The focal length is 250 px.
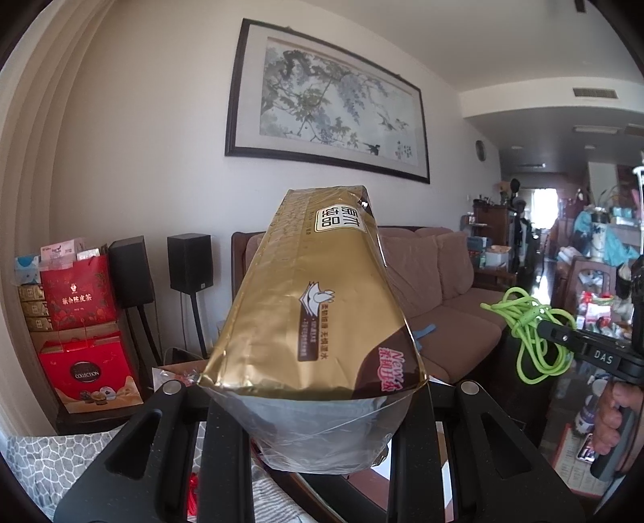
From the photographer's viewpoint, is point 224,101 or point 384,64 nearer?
point 224,101

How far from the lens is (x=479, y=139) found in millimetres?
2687

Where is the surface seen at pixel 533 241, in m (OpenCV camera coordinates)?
(3.769, -0.291, 3.176)

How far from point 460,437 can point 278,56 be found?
1.651 meters

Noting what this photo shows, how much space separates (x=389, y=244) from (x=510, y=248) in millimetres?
1924

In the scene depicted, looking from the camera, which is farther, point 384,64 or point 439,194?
point 439,194

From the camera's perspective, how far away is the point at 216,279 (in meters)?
1.118

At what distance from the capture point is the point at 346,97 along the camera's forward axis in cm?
139.5

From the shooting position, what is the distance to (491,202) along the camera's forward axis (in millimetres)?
2703

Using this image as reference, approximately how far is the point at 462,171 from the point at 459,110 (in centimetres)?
84.6

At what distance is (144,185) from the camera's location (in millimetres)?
863

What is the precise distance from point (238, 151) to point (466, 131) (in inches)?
110.30

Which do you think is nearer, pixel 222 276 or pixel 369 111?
pixel 222 276

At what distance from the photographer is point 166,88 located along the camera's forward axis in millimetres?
815

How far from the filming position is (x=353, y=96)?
142.4 cm

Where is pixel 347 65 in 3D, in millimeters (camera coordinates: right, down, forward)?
(193, -1361, 1363)

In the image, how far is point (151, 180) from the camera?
0.879m
